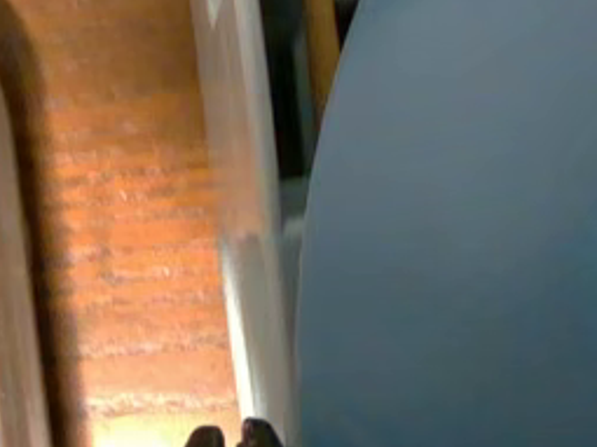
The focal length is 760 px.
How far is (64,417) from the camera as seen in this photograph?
182 millimetres

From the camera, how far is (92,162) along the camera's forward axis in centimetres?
18.1

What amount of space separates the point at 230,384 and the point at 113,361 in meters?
0.029

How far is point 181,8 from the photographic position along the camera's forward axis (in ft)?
0.603

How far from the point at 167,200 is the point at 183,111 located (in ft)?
0.073

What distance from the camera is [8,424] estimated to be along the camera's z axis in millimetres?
179

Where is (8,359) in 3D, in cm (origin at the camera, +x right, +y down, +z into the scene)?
(-7.1, 3.3, 17.9)

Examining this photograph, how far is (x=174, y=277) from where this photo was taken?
18.4 centimetres

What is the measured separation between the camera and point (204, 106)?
177 mm

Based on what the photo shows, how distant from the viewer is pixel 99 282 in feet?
0.597

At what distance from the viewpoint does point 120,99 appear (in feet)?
0.596

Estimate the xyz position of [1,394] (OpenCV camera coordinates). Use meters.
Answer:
(-0.073, 0.042, 0.179)

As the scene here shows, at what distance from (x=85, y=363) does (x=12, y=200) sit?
0.044 meters

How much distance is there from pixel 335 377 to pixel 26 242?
4.81 inches

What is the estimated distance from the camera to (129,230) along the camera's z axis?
18.2 cm

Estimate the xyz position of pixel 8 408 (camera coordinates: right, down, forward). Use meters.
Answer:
(-0.071, 0.045, 0.179)
